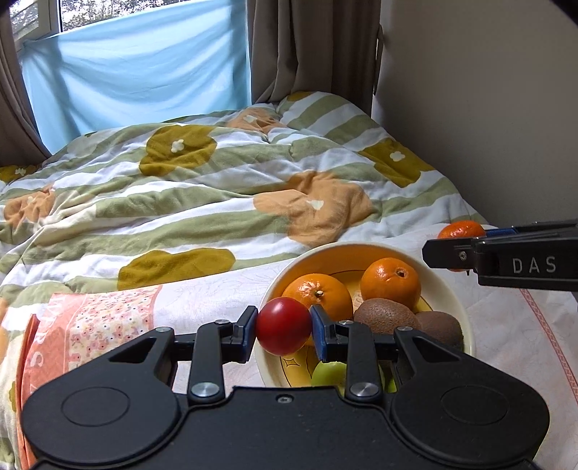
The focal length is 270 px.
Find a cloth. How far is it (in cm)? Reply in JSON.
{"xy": [303, 45], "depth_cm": 85.2}
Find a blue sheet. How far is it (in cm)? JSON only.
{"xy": [179, 59], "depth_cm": 98.5}
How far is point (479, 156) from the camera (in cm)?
73.4
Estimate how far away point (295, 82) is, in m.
0.983
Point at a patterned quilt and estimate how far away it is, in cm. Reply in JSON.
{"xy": [193, 196], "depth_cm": 65.1}
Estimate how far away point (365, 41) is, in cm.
95.9
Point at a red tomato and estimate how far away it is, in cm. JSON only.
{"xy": [284, 322], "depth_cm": 13.3}
